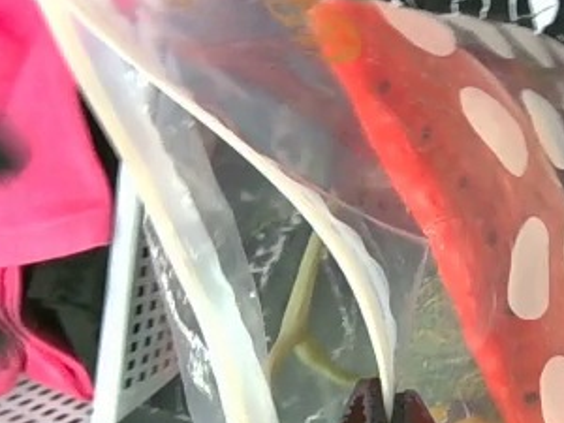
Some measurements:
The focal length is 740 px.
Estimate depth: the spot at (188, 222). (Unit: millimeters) about 162mm
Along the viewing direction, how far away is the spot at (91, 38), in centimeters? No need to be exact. about 15cm
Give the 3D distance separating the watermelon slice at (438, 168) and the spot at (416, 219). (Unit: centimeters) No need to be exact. about 2cm
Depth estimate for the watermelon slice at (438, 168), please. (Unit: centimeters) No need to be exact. about 17cm
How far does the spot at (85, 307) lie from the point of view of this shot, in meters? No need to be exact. about 0.37m
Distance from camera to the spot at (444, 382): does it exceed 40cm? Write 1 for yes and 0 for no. 0
